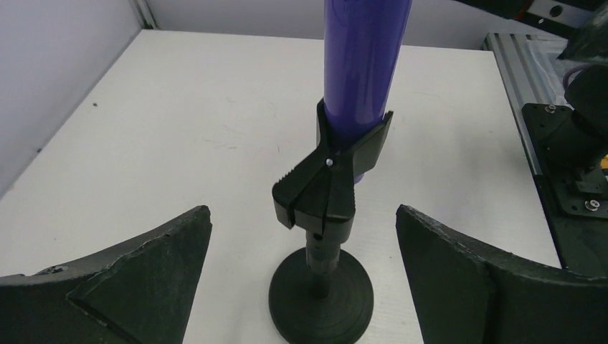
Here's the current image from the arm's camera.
Prompt: Which would the camera see as farther away: pixel (143, 34) or pixel (136, 115)?
Response: Pixel (143, 34), it's more distant.

Prompt: Range to pixel (77, 27)? A rough figure will do.
Response: It's about 20 inches away.

Prompt: What's the camera depth reading for pixel (122, 246)? A rough figure will do.
Response: 4 inches or so.

Prompt: Measured from the camera, is pixel (399, 261) farther than pixel (34, 70)? True or false?
Response: false

Prompt: Say the depth of pixel (437, 52). A rough figure will do.
Response: Its depth is about 23 inches.

